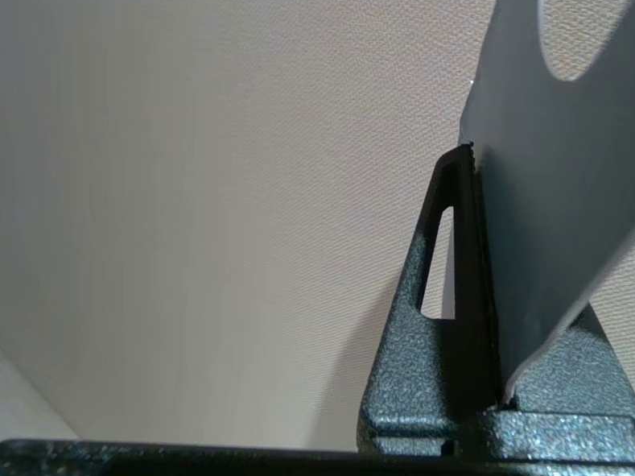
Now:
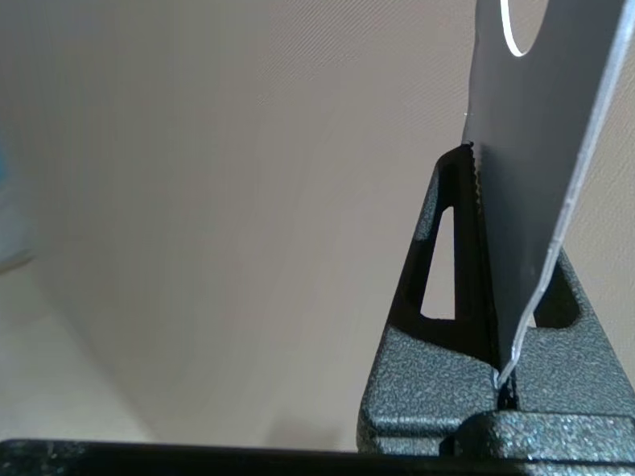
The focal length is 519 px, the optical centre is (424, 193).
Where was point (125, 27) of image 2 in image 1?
[39, 65]
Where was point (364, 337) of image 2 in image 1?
[315, 371]
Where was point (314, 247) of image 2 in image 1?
[255, 284]
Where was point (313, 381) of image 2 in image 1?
[271, 417]
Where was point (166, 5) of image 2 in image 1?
[77, 41]
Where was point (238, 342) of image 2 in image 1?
[193, 382]
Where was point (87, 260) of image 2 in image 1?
[32, 305]
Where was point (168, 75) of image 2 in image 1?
[88, 113]
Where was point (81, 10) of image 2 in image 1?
out of view
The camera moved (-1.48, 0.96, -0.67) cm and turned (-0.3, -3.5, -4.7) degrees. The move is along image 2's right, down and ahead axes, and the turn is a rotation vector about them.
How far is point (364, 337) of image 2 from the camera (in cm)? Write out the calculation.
Same point in image 1: (315, 371)
Lens distortion: small
Without the rotation = (315, 371) rotated by (0.3, 3.5, 4.7) degrees = (334, 358)
Disparity in x = 334 - 364 = -30 px
Pixels from centre = 334 - 424 = -90 px
Depth = (focal length * move right - pixels from centre * move ahead) / disparity = (519 * (-1.48) - (-90) * (-0.67)) / (-30) = (-768.12 - 60.3) / (-30) = -828.42 / (-30) = 27.6 cm
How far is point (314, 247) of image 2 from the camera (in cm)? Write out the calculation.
Same point in image 1: (255, 284)
Lens distortion: small
Without the rotation = (255, 284) rotated by (0.3, 3.5, 4.7) degrees = (283, 267)
Disparity in x = 283 - 314 = -31 px
Pixels from centre = 283 - 424 = -141 px
Depth = (focal length * move right - pixels from centre * move ahead) / disparity = (519 * (-1.48) - (-141) * (-0.67)) / (-31) = (-768.12 - 94.47) / (-31) = -862.59 / (-31) = 27.8 cm
